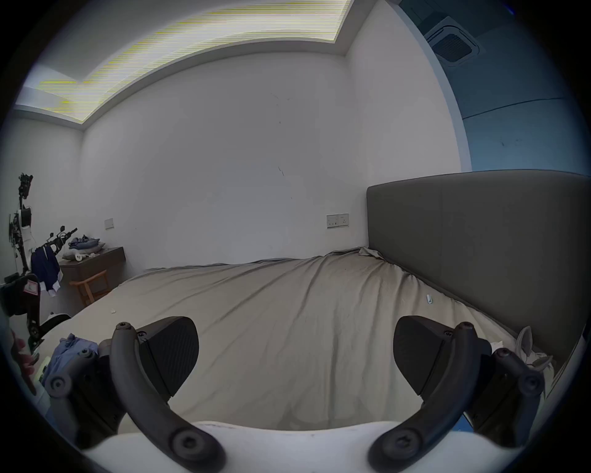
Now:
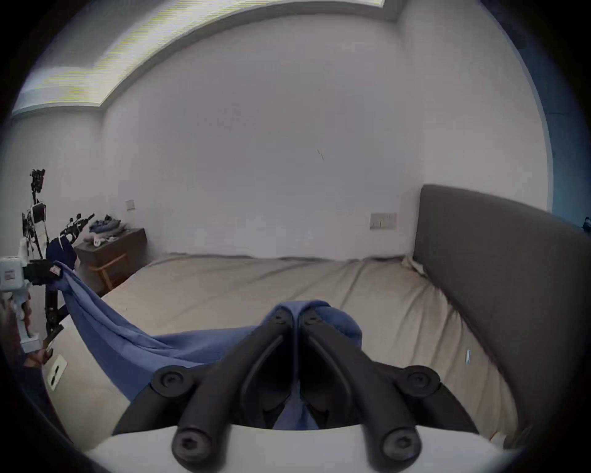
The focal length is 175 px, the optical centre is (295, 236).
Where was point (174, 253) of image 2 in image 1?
[152, 269]
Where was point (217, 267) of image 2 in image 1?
[197, 274]
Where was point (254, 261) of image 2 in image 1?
[229, 267]
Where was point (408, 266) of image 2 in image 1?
[365, 254]
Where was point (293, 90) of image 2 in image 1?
[257, 120]
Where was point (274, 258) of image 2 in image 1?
[247, 263]
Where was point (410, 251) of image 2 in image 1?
[365, 244]
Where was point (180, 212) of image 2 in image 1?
[159, 228]
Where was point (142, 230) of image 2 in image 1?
[121, 248]
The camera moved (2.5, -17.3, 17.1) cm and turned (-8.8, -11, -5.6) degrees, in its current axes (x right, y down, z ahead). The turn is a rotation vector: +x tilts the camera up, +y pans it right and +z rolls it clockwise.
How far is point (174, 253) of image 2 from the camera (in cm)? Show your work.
Same point in image 1: (152, 269)
Lens distortion: too large to triangulate
Estimated depth ≈ 129.5 cm
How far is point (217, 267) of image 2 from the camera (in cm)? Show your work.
Same point in image 1: (197, 274)
Lens distortion: too large to triangulate
Estimated depth ≈ 105.5 cm
